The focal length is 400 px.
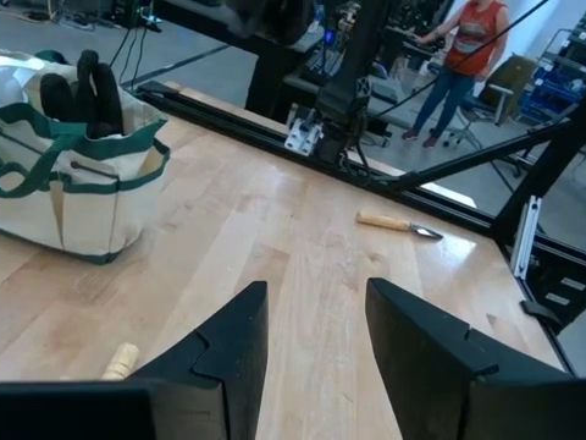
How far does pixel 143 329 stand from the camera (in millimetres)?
338

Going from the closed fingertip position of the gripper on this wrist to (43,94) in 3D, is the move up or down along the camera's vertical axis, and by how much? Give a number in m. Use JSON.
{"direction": "up", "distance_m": 0.120}

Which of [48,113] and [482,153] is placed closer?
[48,113]

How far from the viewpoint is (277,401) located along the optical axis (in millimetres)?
326

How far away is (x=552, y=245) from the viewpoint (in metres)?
0.783

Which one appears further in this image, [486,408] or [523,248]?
[523,248]

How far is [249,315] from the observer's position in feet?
0.266

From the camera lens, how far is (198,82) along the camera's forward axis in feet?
11.616

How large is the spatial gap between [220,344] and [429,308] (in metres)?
0.045

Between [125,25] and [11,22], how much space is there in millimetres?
1259

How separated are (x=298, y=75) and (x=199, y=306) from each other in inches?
31.40

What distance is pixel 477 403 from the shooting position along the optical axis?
57mm

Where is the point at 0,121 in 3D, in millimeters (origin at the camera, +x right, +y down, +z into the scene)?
(-223, -75, 291)

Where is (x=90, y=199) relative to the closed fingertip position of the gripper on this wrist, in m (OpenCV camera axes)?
(-0.174, -0.037, 0.212)

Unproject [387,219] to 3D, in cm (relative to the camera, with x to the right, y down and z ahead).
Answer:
(15.3, -0.1, 64.8)

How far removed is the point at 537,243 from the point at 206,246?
2.110ft

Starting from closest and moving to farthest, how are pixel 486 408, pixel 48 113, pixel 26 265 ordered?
pixel 486 408 → pixel 48 113 → pixel 26 265

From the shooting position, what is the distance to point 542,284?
2.573 feet

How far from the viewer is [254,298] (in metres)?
0.092

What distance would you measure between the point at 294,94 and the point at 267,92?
0.074 m

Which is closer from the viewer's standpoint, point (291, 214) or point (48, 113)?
point (48, 113)

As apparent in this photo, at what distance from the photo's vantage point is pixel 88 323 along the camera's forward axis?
1.062 feet

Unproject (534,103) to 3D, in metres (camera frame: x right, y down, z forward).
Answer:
(2.543, -1.231, 4.251)

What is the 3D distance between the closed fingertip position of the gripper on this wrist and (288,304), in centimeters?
32.5

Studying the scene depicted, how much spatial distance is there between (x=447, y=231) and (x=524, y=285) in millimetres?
147

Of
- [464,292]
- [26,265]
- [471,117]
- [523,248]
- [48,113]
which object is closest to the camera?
[48,113]

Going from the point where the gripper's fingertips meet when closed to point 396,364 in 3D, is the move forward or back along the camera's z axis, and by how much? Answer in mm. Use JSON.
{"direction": "back", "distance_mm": 23}
